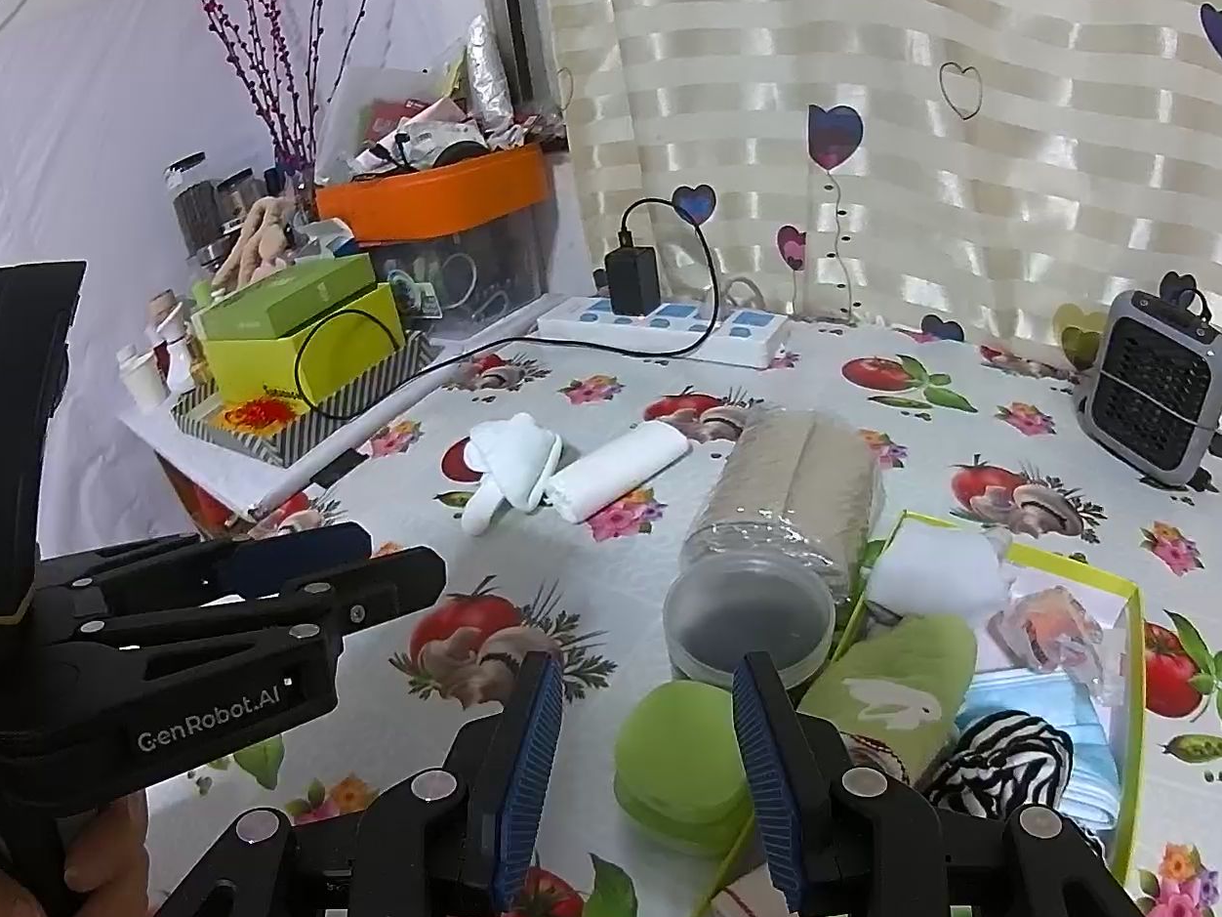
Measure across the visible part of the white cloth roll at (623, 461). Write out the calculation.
Actual size ≈ 10.2 cm
Endpoints: (553, 507), (676, 428)
Size in pixels = √((676 - 553)² + (507 - 428)²) = 146 px
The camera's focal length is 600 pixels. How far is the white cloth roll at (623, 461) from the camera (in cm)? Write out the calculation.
Distance from the camera = focal length · actual size / size in pixels = 600 · 10.2 / 146 = 41.9 cm
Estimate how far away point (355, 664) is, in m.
0.308
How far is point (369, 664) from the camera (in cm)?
30.8
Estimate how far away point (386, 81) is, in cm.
52.9
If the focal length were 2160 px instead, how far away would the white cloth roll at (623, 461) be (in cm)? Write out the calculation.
Distance from the camera = focal length · actual size / size in pixels = 2160 · 10.2 / 146 = 150.9 cm
